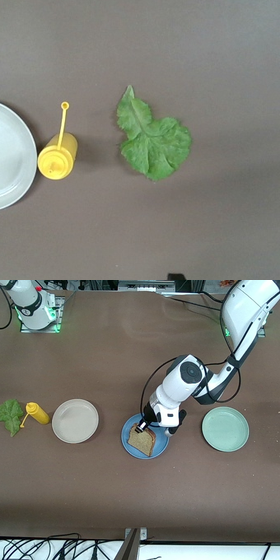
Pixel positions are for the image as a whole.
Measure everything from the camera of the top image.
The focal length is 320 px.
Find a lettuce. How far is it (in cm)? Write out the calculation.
Position in the image: (151, 139)
Edge pixels: (116, 116), (181, 163)
Apparent size = sqrt((181 - 116)**2 + (163 - 116)**2) = 80 px
Physical size ~ 14.6 cm
Depth = focal length * physical size / apparent size = 320 * 14.6 / 80 = 58.4 cm
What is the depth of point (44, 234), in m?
0.606
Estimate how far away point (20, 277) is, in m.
0.626
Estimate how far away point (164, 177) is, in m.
0.576
